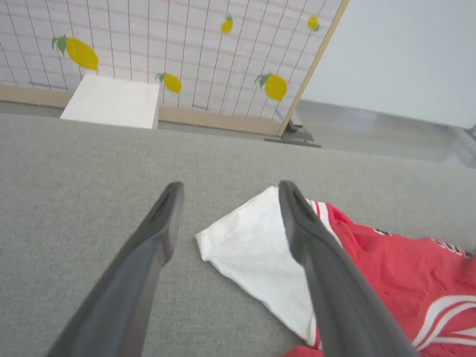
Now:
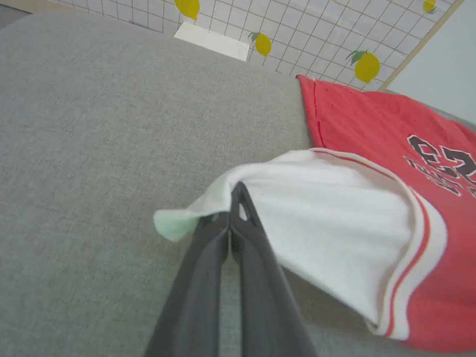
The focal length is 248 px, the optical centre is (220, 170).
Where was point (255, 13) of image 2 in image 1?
[155, 57]
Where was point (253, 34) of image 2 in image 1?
[159, 75]
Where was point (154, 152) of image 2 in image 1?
out of view
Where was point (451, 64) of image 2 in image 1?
[353, 67]
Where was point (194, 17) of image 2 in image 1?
[95, 68]
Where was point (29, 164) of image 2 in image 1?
out of view
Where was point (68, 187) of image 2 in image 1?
out of view
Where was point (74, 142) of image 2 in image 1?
out of view
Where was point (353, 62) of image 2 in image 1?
[261, 85]
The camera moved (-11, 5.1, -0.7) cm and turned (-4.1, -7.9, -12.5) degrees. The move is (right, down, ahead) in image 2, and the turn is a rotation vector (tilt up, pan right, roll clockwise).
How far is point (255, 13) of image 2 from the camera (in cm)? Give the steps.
In image 1: (155, 57)
Lens distortion: small
Corrected for the turn = (155, 57) rotated by (4.1, 7.9, 12.5) degrees = (217, 29)
Disparity in x = 217 - 255 = -38 px
Pixels from centre = 217 - 220 = -3 px
Depth = (focal length × move right - pixels from centre × move ahead) / disparity = (248 × (-11) - (-3) × (-0.7)) / (-38) = (-2728 - 2.1) / (-38) = -2730.1 / (-38) = 71.8 cm
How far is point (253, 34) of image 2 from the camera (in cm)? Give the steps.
In image 1: (159, 75)
Lens distortion: small
Corrected for the turn = (159, 75) rotated by (4.1, 7.9, 12.5) degrees = (217, 49)
Disparity in x = 217 - 253 = -36 px
Pixels from centre = 217 - 220 = -3 px
Depth = (focal length × move right - pixels from centre × move ahead) / disparity = (248 × (-11) - (-3) × (-0.7)) / (-36) = (-2728 - 2.1) / (-36) = -2730.1 / (-36) = 75.8 cm
